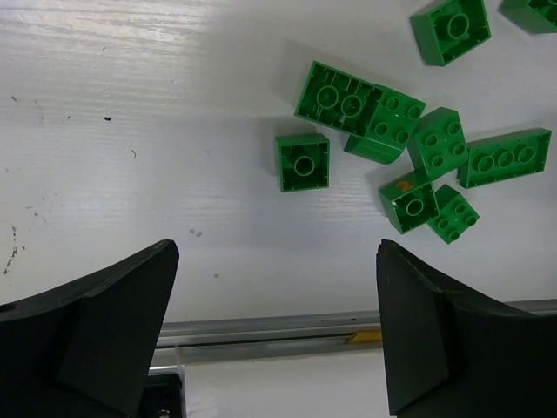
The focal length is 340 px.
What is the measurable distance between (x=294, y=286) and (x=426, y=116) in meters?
0.161

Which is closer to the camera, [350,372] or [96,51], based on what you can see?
[96,51]

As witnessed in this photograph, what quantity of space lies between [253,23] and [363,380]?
12.74 inches

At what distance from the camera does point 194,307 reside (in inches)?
10.80

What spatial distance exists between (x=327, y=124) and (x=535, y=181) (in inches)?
7.65

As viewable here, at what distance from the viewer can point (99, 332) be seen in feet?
0.297

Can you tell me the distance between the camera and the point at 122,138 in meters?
0.209

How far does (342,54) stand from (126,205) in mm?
170

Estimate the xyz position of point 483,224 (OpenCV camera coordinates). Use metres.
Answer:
(0.172, 0.010, 0.284)

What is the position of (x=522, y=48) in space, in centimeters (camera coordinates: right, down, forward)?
(16.2, -10.9, 22.5)

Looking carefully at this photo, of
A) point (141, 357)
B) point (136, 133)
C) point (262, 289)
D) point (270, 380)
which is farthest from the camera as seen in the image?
point (270, 380)

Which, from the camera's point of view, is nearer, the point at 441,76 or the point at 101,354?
the point at 101,354

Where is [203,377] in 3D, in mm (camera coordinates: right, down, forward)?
(-66, 145, 298)

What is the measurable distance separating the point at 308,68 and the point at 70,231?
190 millimetres

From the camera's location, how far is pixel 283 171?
21.7 centimetres

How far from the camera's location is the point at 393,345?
11.4cm

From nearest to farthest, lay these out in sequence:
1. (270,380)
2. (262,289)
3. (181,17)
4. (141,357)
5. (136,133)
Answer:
1. (141,357)
2. (181,17)
3. (136,133)
4. (262,289)
5. (270,380)

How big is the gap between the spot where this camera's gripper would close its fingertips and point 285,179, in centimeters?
7.9

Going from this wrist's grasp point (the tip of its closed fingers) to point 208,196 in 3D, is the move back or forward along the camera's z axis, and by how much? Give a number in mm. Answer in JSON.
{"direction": "forward", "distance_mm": 85}

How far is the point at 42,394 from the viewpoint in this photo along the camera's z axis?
0.241ft

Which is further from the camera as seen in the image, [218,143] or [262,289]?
[262,289]

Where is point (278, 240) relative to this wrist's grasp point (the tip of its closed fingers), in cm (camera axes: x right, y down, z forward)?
(0.6, 0.5, 11.0)

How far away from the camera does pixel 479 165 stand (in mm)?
251

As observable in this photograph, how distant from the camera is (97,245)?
237mm

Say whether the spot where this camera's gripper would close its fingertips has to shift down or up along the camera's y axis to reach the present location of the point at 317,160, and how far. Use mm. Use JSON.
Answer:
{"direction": "up", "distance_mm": 49}

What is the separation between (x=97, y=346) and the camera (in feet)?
0.294

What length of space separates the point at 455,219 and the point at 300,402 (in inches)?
9.04
